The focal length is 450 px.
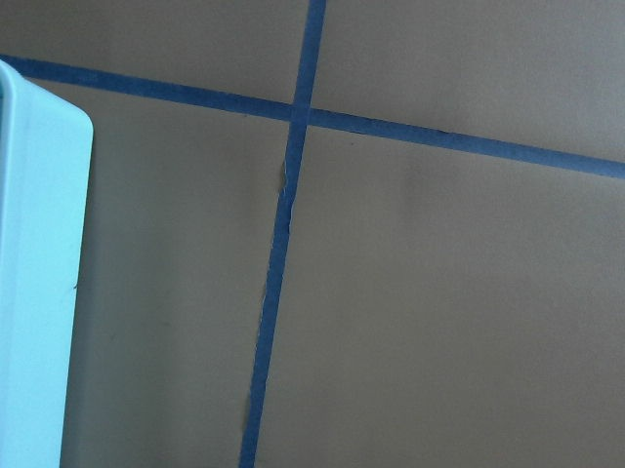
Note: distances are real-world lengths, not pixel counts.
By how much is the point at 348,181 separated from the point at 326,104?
0.048 metres

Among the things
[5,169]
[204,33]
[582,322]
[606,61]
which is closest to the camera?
[5,169]

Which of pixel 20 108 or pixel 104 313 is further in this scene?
pixel 104 313

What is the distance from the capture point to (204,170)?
268mm

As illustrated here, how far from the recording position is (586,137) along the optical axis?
11.45 inches

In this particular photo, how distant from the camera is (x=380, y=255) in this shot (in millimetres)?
287

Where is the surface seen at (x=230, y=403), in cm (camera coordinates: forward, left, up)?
(29.1, 5.3, -11.0)

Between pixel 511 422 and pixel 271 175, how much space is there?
237mm

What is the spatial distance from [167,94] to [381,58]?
0.127 meters

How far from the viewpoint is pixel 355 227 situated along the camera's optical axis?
0.283 m

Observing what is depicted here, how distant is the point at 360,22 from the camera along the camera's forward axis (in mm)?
266

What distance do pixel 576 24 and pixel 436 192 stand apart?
5.33 inches

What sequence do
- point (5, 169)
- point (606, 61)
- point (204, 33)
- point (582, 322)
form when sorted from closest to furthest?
point (5, 169)
point (204, 33)
point (606, 61)
point (582, 322)

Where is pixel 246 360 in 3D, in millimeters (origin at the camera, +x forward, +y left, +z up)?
(288, 43, -82)

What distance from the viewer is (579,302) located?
1.008ft

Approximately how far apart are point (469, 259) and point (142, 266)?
206 millimetres

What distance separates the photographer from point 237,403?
291mm

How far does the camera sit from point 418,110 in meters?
0.277

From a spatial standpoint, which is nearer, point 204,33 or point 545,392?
point 204,33

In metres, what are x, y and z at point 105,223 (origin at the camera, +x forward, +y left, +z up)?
(0.267, 0.123, 0.005)

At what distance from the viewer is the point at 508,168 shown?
0.288 m

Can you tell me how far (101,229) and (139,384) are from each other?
10.0 centimetres
